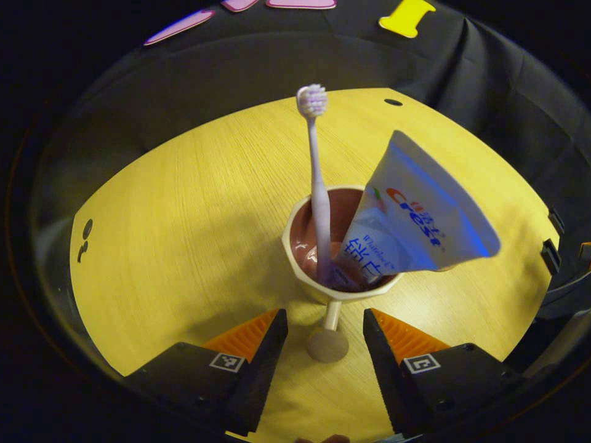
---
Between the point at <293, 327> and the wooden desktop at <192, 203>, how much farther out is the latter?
Subtracting the depth of the point at <293, 327> from that of the wooden desktop at <192, 203> gives 8.9 cm.
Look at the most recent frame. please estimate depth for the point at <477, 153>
The distance between the camera and the point at <477, 153> comes out to 29.5 cm.
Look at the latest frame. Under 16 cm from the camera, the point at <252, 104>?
no
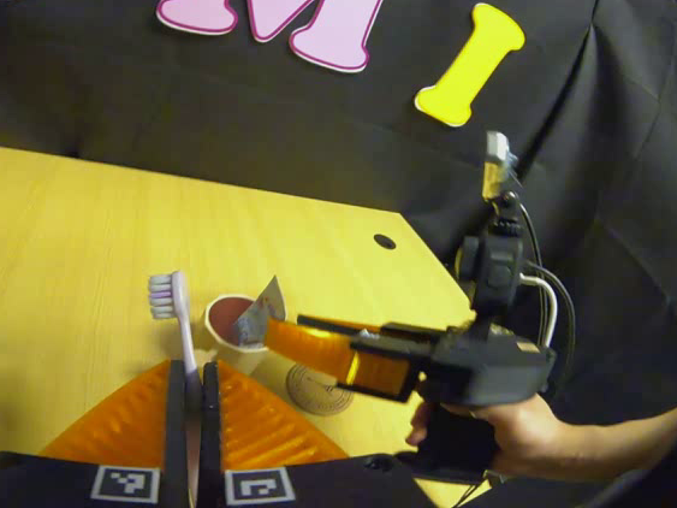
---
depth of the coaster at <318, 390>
Seen from the camera, the coaster at <318, 390> lies at a depth of 46.0 cm.
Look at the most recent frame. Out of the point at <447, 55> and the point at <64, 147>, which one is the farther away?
Measured from the camera, the farther of the point at <447, 55> and the point at <64, 147> is the point at <447, 55>.
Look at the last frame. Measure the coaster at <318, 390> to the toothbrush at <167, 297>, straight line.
The real-world distance between the coaster at <318, 390> and the toothbrush at <167, 297> is approximately 35.5 cm.
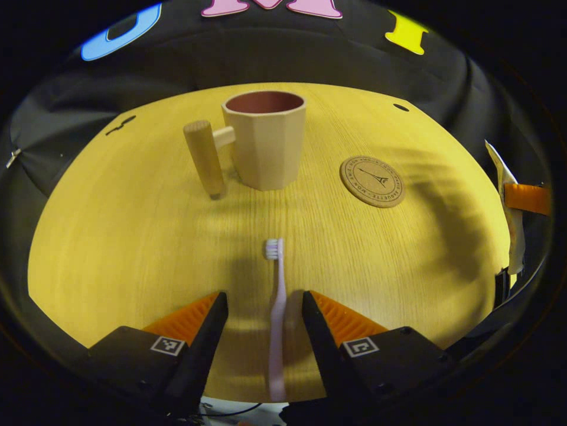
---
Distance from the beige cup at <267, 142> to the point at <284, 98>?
Going straight from the point at <284, 98> to the beige cup at <267, 142> covers 6.6 cm.
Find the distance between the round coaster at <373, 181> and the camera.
Looking through the camera, the round coaster at <373, 181> is about 22.8 cm away.
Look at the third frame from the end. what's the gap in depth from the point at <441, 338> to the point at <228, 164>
Along the optical axis, the point at <228, 164> is offset behind the point at <441, 338> by 15.2 cm.
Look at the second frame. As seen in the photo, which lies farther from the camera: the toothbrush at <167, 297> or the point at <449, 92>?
Between the toothbrush at <167, 297> and the point at <449, 92>, the one lying at greater depth is the point at <449, 92>.
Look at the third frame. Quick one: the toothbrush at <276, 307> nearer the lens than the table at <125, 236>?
yes
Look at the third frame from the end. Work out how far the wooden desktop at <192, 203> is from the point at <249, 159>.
A straight line from the wooden desktop at <192, 203> to the point at <249, 159> would be 11.6 cm long.
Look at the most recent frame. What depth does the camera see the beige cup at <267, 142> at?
The beige cup at <267, 142> lies at roughly 14.6 cm from the camera.
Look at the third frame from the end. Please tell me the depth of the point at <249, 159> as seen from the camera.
Measured from the camera, the point at <249, 159> is 29.4 cm away.
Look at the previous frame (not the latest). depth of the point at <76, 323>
The distance between the camera and the point at <76, 323> comes out to 34.8 cm.
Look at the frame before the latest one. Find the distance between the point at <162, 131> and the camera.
Measured from the camera, the point at <162, 131> is 55.0 cm away.
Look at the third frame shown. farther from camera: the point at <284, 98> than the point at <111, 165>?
no
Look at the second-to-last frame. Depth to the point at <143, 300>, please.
The estimated depth of the point at <143, 300> from the camera is 42.7 cm.
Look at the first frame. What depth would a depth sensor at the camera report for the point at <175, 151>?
Seen from the camera, the point at <175, 151> lies at a depth of 33.3 cm.
